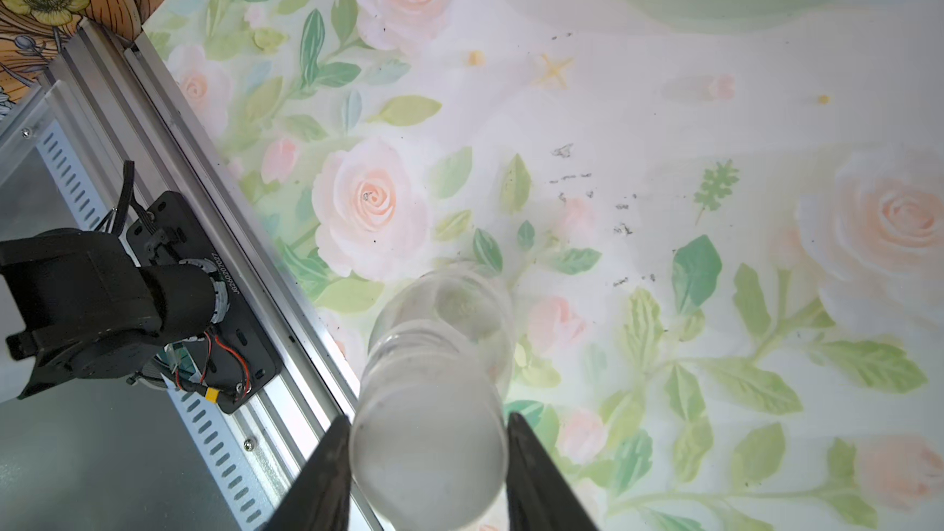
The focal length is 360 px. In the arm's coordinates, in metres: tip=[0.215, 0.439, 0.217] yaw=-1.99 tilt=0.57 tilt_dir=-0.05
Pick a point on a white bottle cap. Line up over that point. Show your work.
White bottle cap: pixel (426, 461)
Where the gripper would land: (430, 428)
Error right in the image ≈ 0.001 m
Error up in the image ≈ -0.003 m
Image right, in the arm's axes = (cos(yaw), sin(yaw)) = (cos(-1.99), sin(-1.99)) = (-0.407, -0.913)
Image up, in the arm's axes = (-sin(yaw), cos(yaw)) = (0.913, -0.407)
Move = error right × image right + error up × image up = 0.001 × (-0.407, -0.913) + (-0.003) × (0.913, -0.407) = (-0.003, 0.000) m
Goal = tip + move = (0.215, 0.439) + (-0.003, 0.000) = (0.212, 0.439) m
Length of the move = √((-0.003)² + 0.000²) = 0.003 m
Lined up before moving (within 0.02 m)? 0.003 < 0.02, so yes
